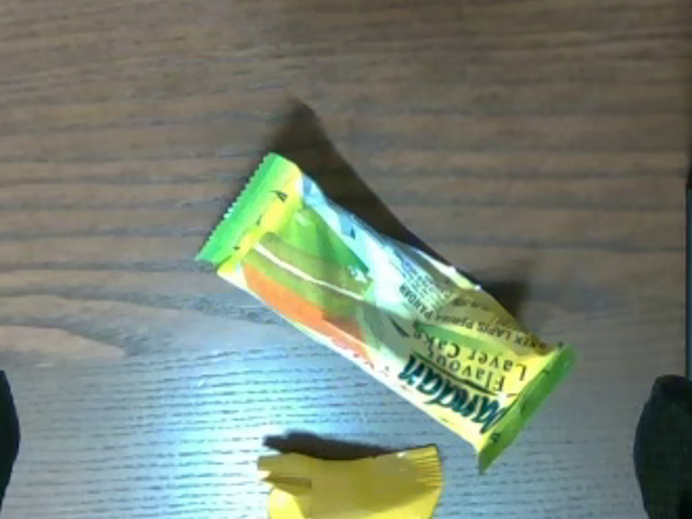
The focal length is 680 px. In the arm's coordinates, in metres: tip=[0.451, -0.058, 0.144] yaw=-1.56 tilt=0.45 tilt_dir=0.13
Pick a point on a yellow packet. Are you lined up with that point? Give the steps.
Yellow packet: pixel (341, 501)
Where the gripper would land: (342, 271)
Error right in the image ≈ 0.000 m
Error up in the image ≈ -0.079 m
Image right, in the arm's axes = (cos(yaw), sin(yaw)) = (cos(-1.56), sin(-1.56)) = (0.011, -1.000)
Image up, in the arm's axes = (-sin(yaw), cos(yaw)) = (1.000, 0.011)
Move = error right × image right + error up × image up = 0.000 × (0.011, -1.000) + (-0.079) × (1.000, 0.011) = (-0.079, -0.001) m
Target = tip + move = (0.451, -0.058) + (-0.079, -0.001) = (0.372, -0.059) m
Length of the move = √((-0.079)² + (-0.001)²) = 0.079 m
Lined up (within 0.02 m)? 0.079 ≥ 0.02, so no
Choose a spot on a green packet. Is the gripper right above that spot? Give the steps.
Green packet: pixel (387, 304)
Where the gripper would land: (342, 271)
Error right in the image ≈ 0.015 m
Error up in the image ≈ -0.011 m
Image right, in the arm's axes = (cos(yaw), sin(yaw)) = (cos(-1.56), sin(-1.56)) = (0.011, -1.000)
Image up, in the arm's axes = (-sin(yaw), cos(yaw)) = (1.000, 0.011)
Move = error right × image right + error up × image up = 0.015 × (0.011, -1.000) + (-0.011) × (1.000, 0.011) = (-0.011, -0.015) m
Target = tip + move = (0.451, -0.058) + (-0.011, -0.015) = (0.440, -0.073) m
Length of the move = √((-0.011)² + (-0.015)²) = 0.019 m
Lined up (within 0.02 m)? 0.019 < 0.02, so yes
